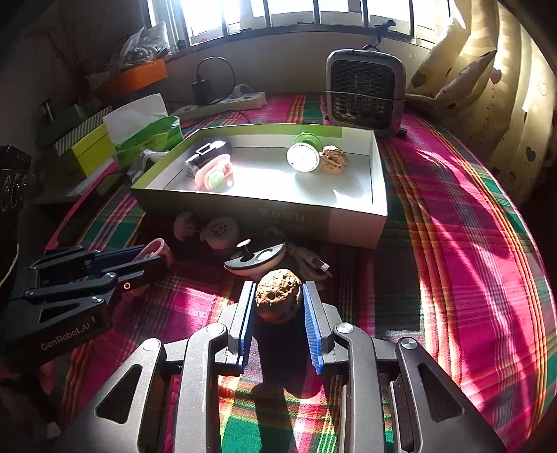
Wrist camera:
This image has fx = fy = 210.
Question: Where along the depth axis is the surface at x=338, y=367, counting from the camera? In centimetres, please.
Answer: 6.4 centimetres

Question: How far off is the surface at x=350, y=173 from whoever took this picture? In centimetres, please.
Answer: 21.2 centimetres

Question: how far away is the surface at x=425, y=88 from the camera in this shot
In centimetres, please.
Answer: 34.9 centimetres

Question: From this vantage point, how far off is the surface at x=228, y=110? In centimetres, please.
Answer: 43.2 centimetres

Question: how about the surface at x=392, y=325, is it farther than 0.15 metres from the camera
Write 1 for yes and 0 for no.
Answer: 0

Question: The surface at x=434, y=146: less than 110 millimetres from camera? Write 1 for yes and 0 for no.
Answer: 0

